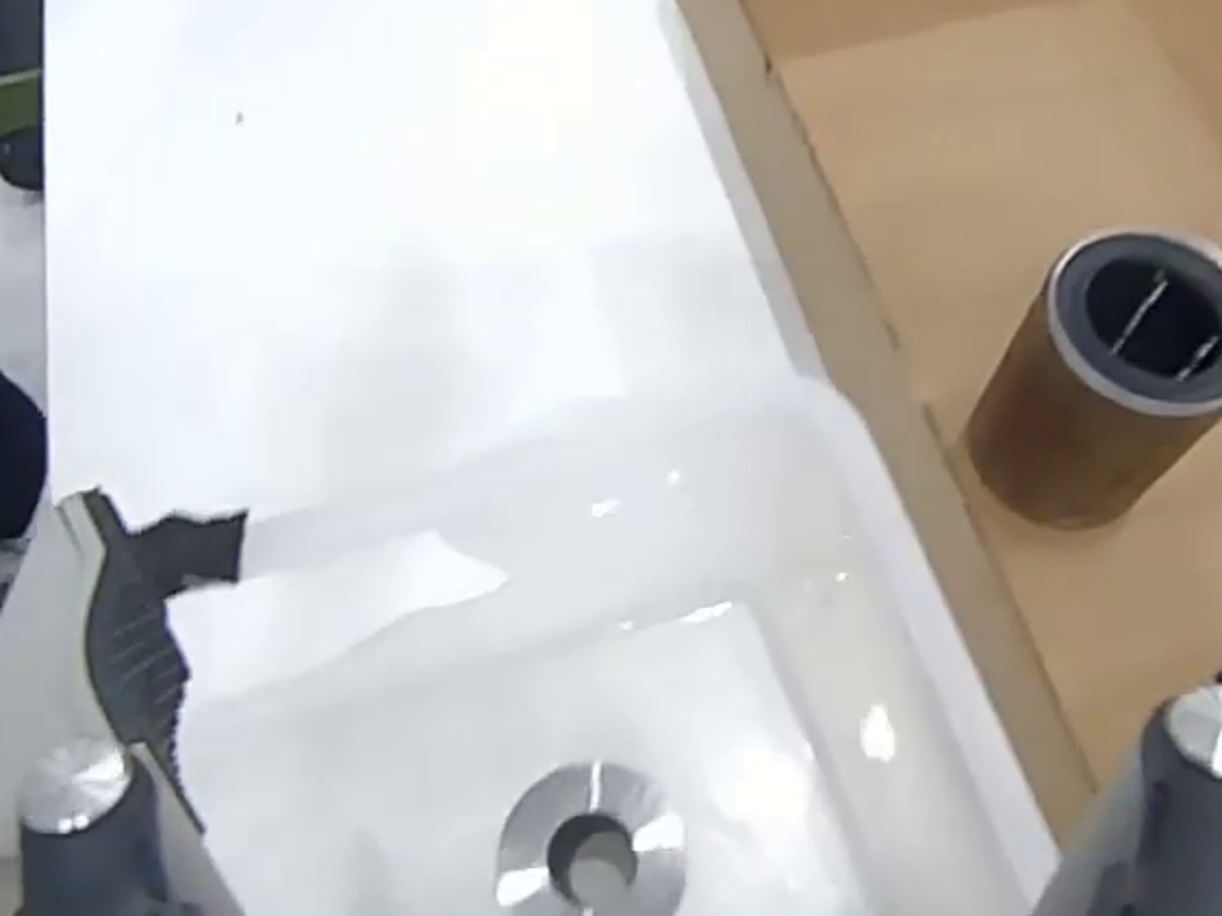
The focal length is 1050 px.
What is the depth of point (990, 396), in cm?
27.1
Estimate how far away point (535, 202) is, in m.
0.343
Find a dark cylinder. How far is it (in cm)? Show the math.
Location: (1110, 376)
Edges: (1033, 302), (1187, 455)
Size in the image = √((1187 − 1033)² + (455 − 302)²) = 217 px
Real size ≈ 5.0 cm
Distance from the camera = focal length × real size ÷ size in the image = 1050 × 5.0 ÷ 217 = 24.2 cm
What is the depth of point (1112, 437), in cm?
23.5
